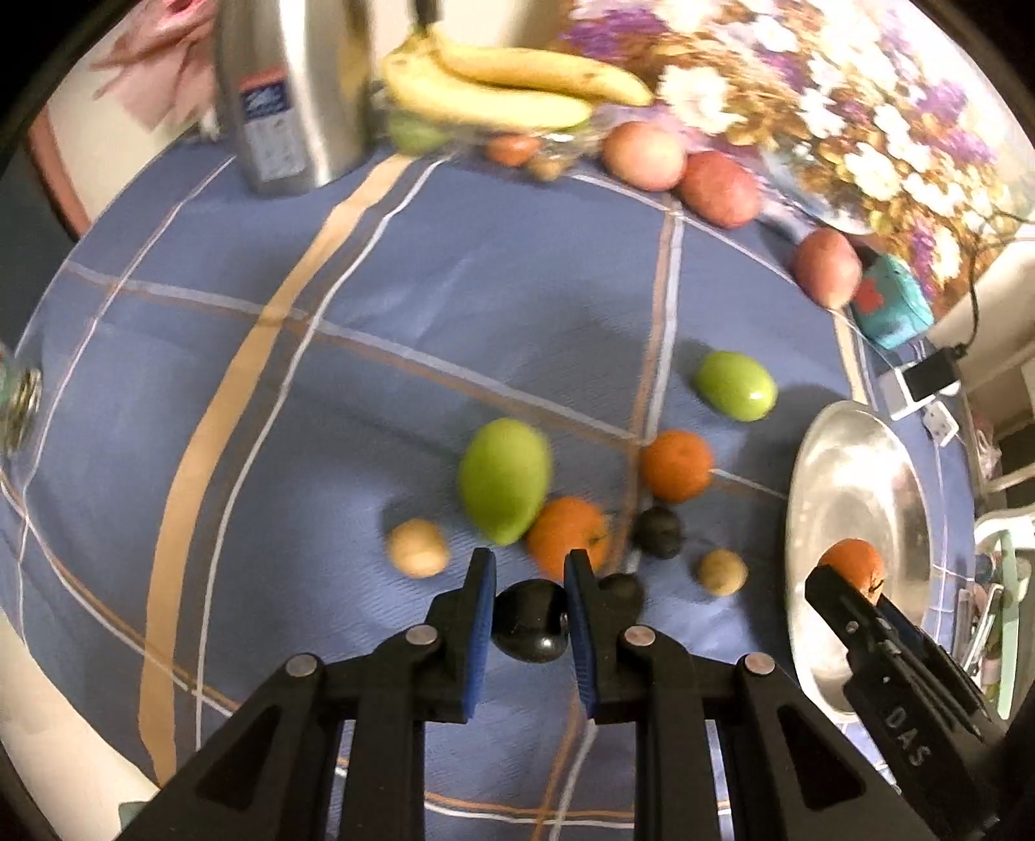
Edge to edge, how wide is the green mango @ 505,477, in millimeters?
39 millimeters
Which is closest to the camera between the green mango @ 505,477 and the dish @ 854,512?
the green mango
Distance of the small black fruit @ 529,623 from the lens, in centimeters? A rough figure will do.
10 centimeters
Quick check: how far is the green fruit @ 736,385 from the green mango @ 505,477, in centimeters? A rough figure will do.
14 centimeters
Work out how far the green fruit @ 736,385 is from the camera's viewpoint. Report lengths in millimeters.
199 millimeters
